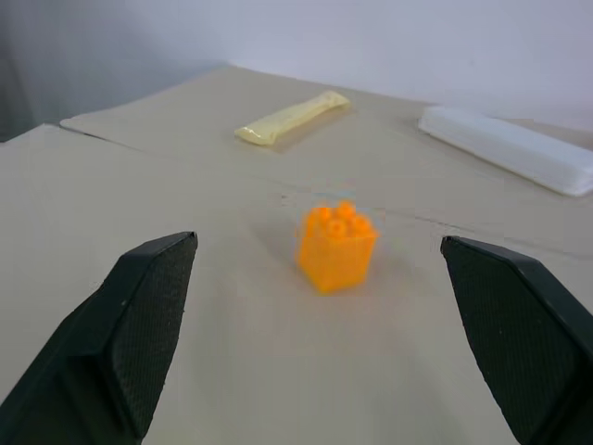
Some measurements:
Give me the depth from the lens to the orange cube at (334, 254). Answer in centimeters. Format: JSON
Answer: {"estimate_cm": 20.0}
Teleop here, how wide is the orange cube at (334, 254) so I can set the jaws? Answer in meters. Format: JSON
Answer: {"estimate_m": 0.041}
